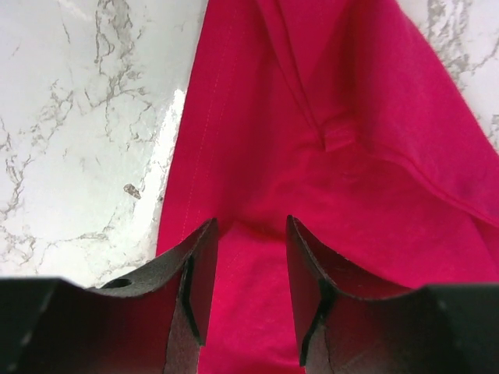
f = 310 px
Compared with the fingertips, the magenta cloth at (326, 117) sits off to the side by 3.9cm right.
